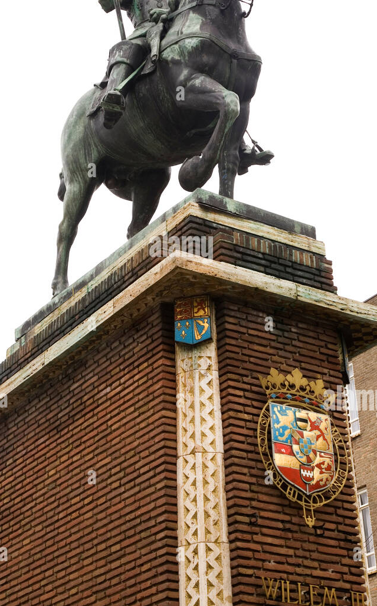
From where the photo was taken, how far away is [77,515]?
10328 mm

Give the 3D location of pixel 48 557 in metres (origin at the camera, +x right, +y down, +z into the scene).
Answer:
(-1.34, 2.44, 10.57)

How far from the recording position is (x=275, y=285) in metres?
10.00

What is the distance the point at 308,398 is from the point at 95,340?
2211 millimetres

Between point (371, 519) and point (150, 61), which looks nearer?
point (150, 61)

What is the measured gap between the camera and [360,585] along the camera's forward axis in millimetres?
9480

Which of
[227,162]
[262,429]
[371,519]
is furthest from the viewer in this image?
[371,519]

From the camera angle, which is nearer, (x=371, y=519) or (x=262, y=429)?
(x=262, y=429)

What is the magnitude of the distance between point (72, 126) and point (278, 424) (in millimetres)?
4976

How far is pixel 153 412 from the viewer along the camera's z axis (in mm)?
9713

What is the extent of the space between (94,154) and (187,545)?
5.28 metres

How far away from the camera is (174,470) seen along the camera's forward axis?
934 centimetres

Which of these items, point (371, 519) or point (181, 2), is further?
point (371, 519)

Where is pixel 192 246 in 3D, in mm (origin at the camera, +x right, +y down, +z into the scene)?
(33, -522, 10162)

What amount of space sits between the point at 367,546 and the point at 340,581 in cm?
1730

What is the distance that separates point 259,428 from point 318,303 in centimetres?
147

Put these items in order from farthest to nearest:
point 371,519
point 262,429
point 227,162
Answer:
point 371,519 > point 227,162 > point 262,429

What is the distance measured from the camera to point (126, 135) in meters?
12.1

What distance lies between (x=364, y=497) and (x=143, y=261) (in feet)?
57.0

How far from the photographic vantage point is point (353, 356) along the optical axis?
11060 mm

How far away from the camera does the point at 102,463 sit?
33.5ft

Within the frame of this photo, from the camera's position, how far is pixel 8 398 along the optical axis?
38.8 feet

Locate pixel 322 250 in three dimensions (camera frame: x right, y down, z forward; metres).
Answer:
(1.35, -0.53, 11.09)
